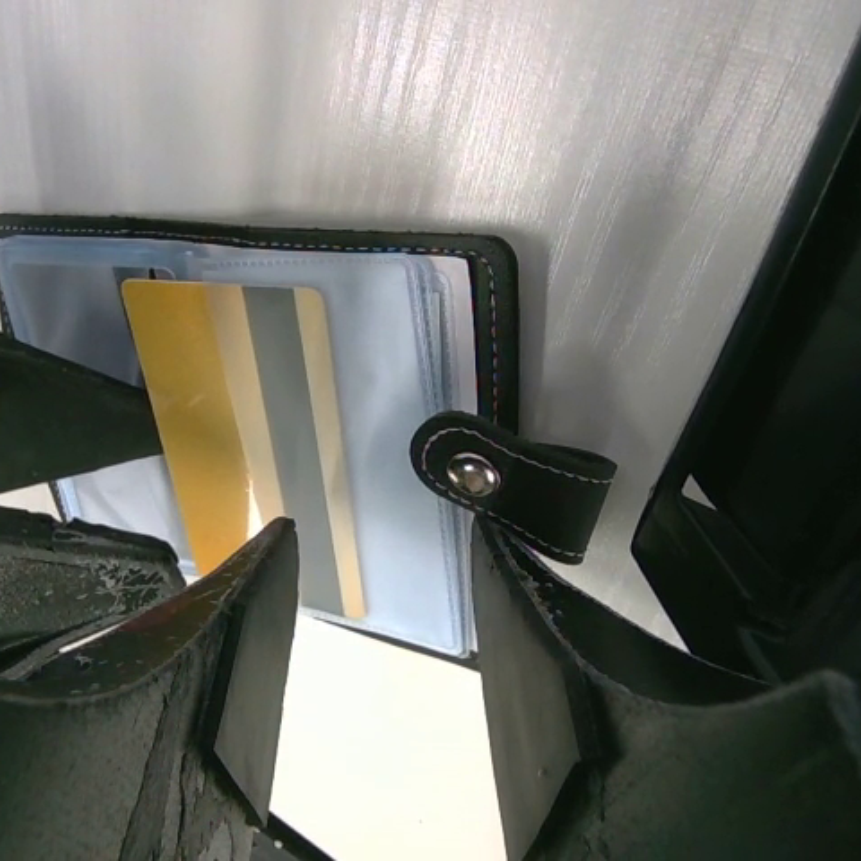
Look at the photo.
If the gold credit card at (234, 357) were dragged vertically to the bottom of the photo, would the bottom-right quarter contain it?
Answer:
no
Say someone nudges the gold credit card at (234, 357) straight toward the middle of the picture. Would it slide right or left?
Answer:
right
